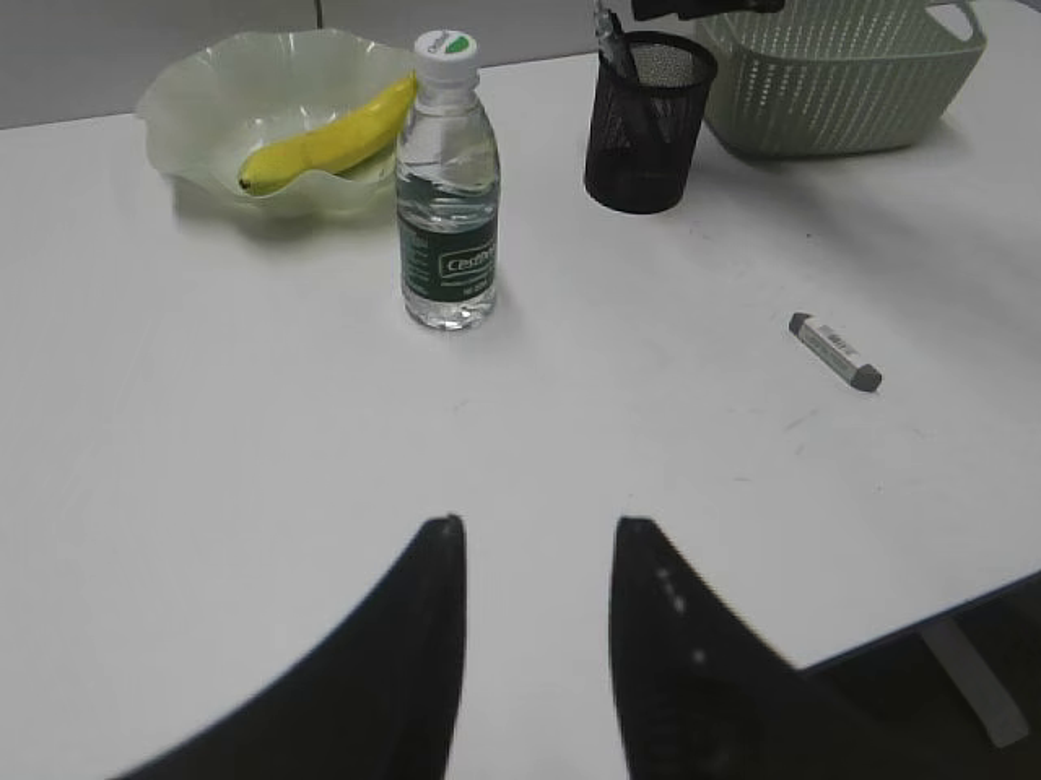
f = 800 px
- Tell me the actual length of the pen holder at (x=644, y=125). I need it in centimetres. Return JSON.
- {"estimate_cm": 12.4}
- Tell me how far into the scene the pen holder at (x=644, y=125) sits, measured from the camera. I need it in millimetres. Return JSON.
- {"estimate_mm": 539}
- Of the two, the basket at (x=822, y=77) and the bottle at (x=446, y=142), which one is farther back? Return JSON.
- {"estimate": "basket"}
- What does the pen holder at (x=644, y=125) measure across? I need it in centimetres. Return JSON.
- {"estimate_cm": 7.4}
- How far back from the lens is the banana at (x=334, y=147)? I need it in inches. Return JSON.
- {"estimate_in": 22.2}
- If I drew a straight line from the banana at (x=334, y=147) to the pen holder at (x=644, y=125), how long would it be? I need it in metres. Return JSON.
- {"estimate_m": 0.216}
